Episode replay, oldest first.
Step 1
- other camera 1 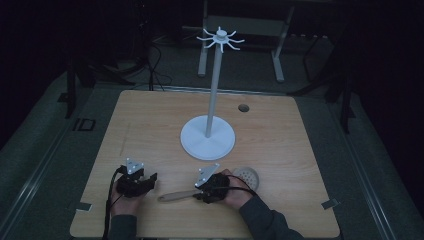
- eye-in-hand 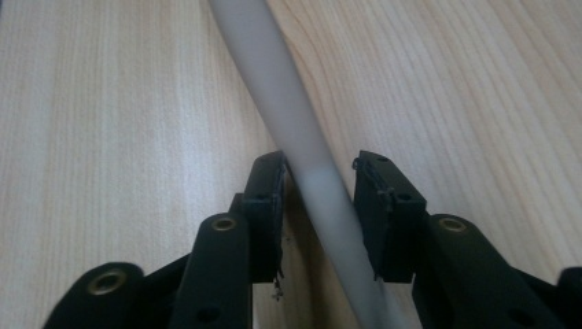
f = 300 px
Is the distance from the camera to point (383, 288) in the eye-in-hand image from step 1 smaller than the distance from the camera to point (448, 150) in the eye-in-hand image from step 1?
yep
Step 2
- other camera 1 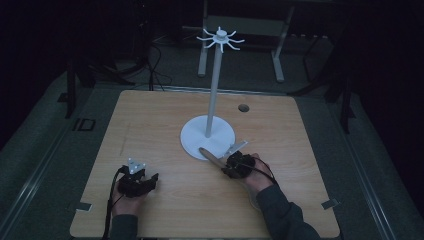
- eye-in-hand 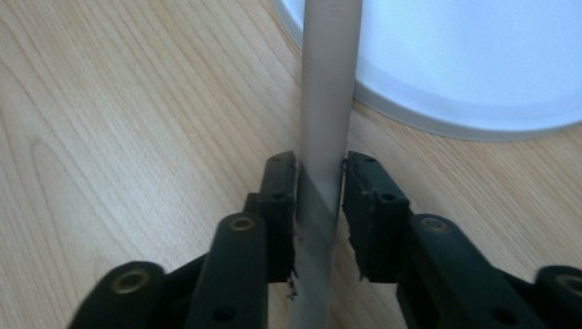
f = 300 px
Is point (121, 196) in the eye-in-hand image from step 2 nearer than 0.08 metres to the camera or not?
nope
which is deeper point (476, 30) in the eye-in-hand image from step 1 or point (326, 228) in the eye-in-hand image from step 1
point (476, 30) in the eye-in-hand image from step 1
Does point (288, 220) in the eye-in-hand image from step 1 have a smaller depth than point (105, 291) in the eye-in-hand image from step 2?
nope
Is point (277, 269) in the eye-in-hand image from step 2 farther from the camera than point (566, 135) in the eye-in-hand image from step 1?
nope
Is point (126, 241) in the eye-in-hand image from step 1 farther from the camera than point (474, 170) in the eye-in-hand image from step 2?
nope
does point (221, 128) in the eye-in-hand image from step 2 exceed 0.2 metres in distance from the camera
nope
